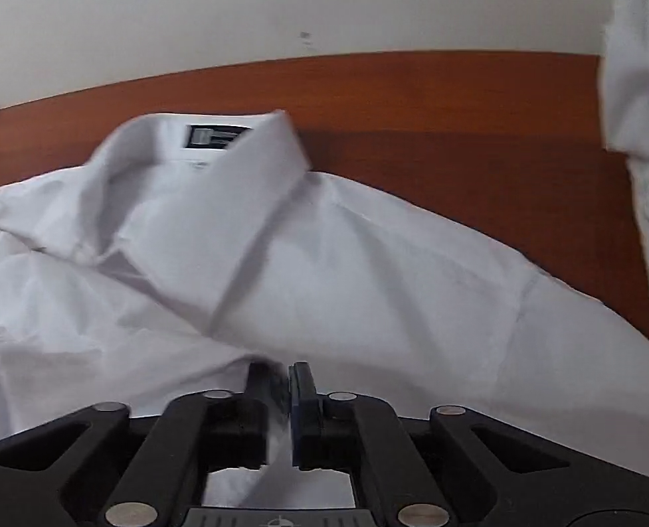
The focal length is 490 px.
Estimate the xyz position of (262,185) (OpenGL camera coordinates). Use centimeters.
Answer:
(-3.3, 4.1, -25.7)

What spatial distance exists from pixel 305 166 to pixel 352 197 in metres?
0.044

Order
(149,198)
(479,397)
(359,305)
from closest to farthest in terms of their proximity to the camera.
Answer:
(479,397)
(359,305)
(149,198)

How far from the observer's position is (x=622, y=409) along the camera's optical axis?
0.502ft

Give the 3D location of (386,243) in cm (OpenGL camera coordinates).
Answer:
(2.9, 0.9, -22.7)

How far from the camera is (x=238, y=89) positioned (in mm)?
399

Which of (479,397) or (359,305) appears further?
(359,305)

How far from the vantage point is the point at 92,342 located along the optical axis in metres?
0.221

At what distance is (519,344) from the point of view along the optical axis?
0.591 ft

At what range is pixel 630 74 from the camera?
0.162 m

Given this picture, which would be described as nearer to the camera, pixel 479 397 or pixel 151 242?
pixel 479 397

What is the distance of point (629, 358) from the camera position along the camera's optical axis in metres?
0.162

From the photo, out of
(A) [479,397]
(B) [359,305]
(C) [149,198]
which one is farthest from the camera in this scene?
(C) [149,198]

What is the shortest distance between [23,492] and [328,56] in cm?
39.9

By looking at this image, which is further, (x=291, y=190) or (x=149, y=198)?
(x=149, y=198)

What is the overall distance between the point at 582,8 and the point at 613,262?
19.7 centimetres

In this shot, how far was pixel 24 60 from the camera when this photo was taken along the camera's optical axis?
0.521 metres

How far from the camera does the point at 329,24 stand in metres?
0.371

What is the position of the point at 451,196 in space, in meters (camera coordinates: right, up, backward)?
(0.068, 0.035, -0.258)

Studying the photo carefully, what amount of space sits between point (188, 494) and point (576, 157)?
265 mm

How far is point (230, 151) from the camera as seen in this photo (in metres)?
0.263

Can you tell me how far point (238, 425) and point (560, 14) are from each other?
0.342 metres

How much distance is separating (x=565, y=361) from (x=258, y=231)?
6.12 inches
